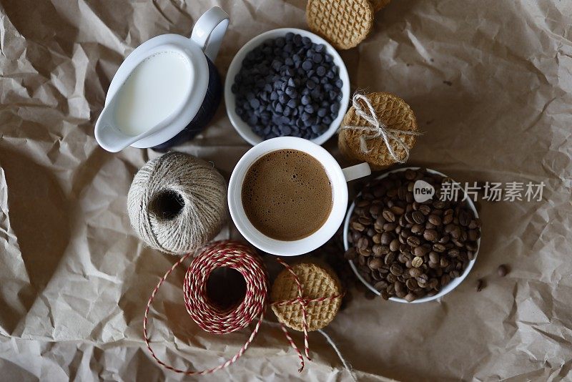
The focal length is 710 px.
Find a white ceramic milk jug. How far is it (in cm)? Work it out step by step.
Location: (165, 89)
Edges: (108, 149), (228, 16)
Apparent size = √((228 − 108)² + (149 − 16)²) = 179 px
True size ≈ 14.4 cm
Distance from the camera = focal length × true size / apparent size = 710 × 14.4 / 179 = 57.1 cm
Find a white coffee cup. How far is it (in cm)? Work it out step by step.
Location: (337, 195)
Edges: (232, 218), (368, 168)
Apparent size = √((368 − 232)² + (218 − 168)²) = 145 px
True size ≈ 11.6 cm
Distance from the camera = focal length × true size / apparent size = 710 × 11.6 / 145 = 56.8 cm
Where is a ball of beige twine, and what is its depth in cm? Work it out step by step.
Location: (177, 203)
Edges: (141, 238), (214, 167)
Apparent size = √((214 − 141)² + (238 − 167)²) = 102 px
True size ≈ 8.2 cm
Distance from the camera = focal length × true size / apparent size = 710 × 8.2 / 102 = 57.1 cm
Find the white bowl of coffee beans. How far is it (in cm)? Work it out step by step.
Location: (411, 237)
Edges: (347, 214), (474, 260)
Apparent size = √((474 − 347)² + (260 − 214)²) = 135 px
True size ≈ 11.4 cm
Distance from the camera = focal length × true size / apparent size = 710 × 11.4 / 135 = 60.0 cm
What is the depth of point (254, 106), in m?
0.609
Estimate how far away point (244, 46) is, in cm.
61.6
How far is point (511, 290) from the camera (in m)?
0.627
